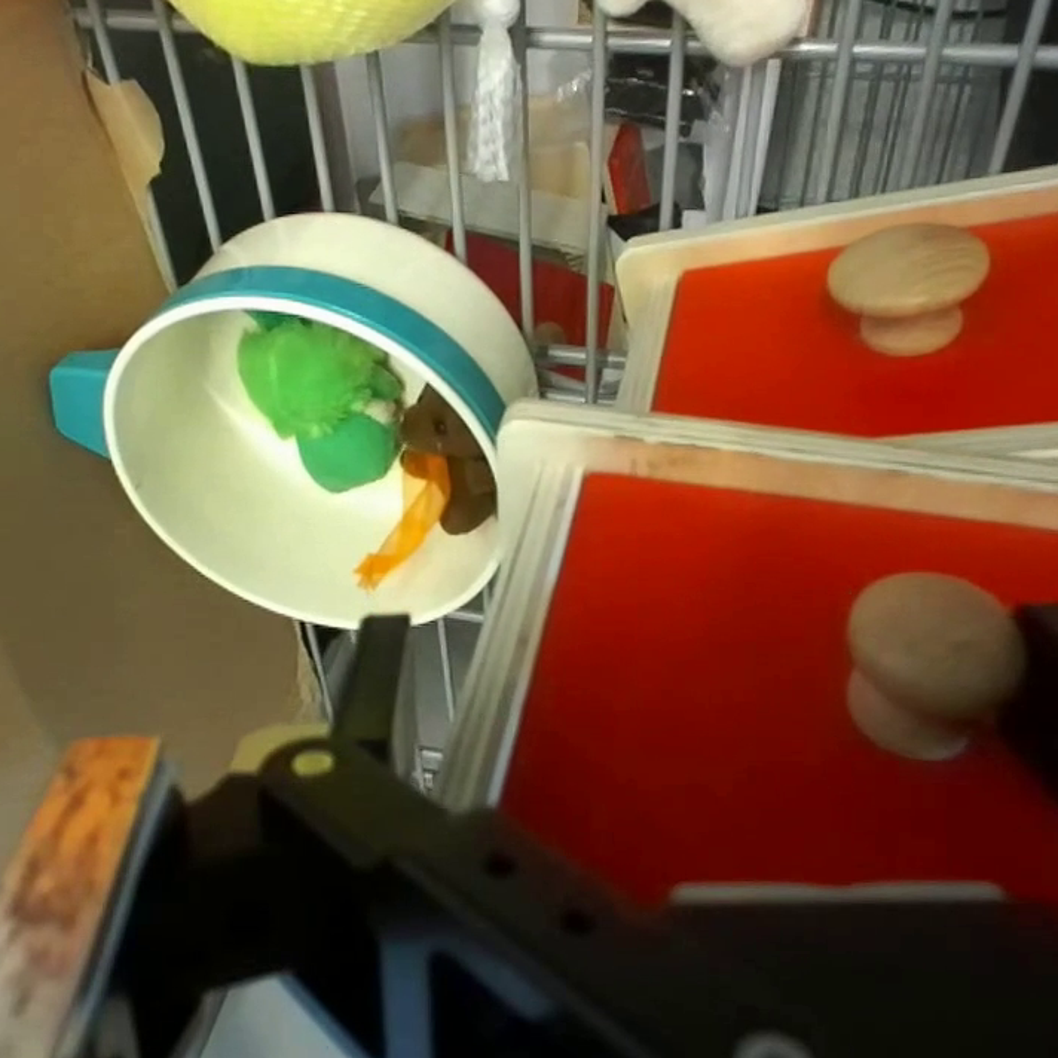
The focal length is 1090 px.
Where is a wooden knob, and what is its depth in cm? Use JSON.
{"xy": [926, 656], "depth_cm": 15.1}
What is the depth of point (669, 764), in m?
0.162
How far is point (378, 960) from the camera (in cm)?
9.9
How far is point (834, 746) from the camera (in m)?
0.160
